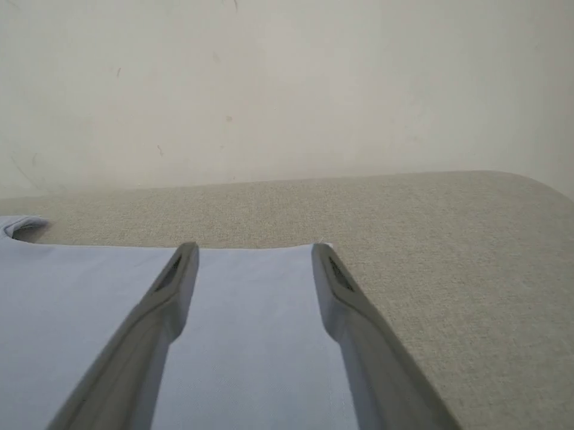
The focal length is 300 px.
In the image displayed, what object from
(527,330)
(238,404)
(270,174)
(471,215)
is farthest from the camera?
(270,174)

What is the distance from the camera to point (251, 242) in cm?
28.3

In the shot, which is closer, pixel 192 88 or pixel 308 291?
pixel 308 291

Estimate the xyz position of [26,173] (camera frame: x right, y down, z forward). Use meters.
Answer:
(-0.478, -0.077, 0.487)

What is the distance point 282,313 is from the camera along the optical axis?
0.22 meters

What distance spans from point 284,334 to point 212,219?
0.520 feet

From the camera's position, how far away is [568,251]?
0.930 ft

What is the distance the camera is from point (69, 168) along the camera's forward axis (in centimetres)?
49.2

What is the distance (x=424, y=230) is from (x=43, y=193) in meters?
0.64

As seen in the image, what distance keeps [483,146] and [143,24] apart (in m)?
0.59

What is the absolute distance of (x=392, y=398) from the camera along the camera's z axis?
0.06 metres

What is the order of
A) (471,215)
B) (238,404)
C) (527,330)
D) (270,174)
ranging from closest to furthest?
(238,404) → (527,330) → (471,215) → (270,174)

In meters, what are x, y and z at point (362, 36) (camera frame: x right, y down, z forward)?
(0.107, -0.256, 0.429)

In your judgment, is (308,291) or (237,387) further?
(308,291)

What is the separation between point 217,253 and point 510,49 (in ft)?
1.71

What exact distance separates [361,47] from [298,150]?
0.592 feet

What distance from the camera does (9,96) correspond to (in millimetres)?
409

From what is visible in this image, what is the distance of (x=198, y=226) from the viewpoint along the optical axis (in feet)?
1.00

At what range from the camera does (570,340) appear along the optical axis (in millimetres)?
211

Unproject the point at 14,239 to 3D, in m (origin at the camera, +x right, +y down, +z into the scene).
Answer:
(-0.279, 0.026, 0.270)

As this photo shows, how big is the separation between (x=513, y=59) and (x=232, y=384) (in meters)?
0.58

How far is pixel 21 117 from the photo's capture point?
42.9cm

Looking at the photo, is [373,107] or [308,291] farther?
[373,107]
